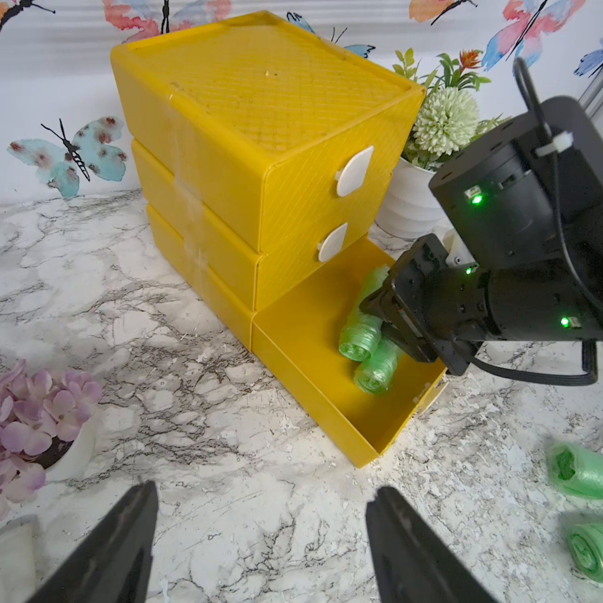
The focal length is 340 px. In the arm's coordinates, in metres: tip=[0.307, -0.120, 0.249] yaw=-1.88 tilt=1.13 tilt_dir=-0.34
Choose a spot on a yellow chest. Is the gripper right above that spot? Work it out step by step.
Yellow chest: pixel (242, 104)
Where the gripper would land: (238, 557)
Error right in the image ≈ -0.012 m
Error up in the image ≈ 0.247 m
Image right, in the arm's axes = (cos(yaw), sin(yaw)) = (cos(-1.88), sin(-1.88)) = (-0.304, -0.953)
Image up, in the arm's axes = (-sin(yaw), cos(yaw)) = (0.953, -0.304)
Move = error right × image right + error up × image up = -0.012 × (-0.304, -0.953) + 0.247 × (0.953, -0.304) = (0.239, -0.064) m
New position = tip + move = (0.307, -0.120) + (0.239, -0.064) = (0.546, -0.184) m
Length of the move = √(0.239² + (-0.064)²) = 0.247 m
Lined up (within 0.02 m)? 0.247 ≥ 0.02, so no
